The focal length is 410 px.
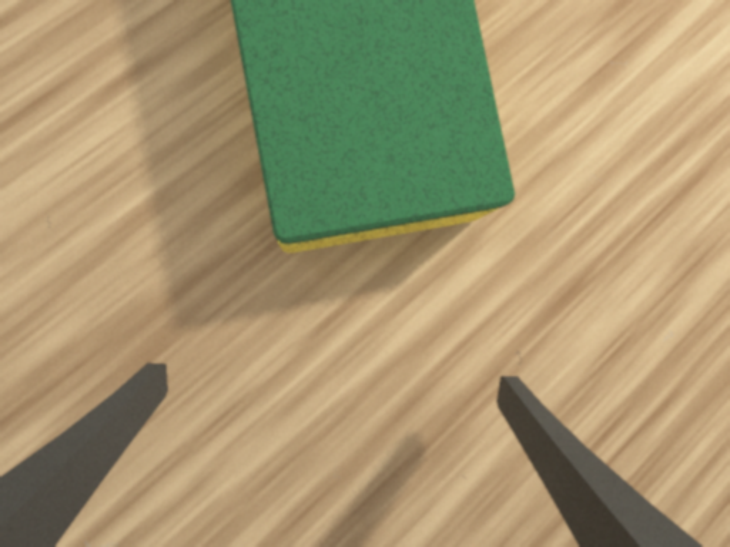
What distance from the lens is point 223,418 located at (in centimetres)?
11.8

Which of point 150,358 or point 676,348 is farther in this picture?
point 676,348

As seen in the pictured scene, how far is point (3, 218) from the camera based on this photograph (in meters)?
0.114

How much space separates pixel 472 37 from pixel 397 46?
0.82 inches

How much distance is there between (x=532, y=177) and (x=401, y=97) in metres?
0.057

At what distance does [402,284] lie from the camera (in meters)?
0.128

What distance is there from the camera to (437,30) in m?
0.108

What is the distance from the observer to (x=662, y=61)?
146mm

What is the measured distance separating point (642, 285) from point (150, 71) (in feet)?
0.556

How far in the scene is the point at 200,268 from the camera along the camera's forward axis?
0.120 meters

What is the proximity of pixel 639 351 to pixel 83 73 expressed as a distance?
7.56 inches

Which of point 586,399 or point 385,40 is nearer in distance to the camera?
point 385,40

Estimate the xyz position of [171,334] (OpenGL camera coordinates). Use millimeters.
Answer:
(-55, -17, -118)

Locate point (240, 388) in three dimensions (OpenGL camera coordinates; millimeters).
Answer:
(-36, -33, -119)

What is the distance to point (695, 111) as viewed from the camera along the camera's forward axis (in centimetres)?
14.6

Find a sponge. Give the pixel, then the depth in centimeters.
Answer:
(371, 117), 10.4 centimeters

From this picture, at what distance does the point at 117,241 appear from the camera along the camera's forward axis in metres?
0.118
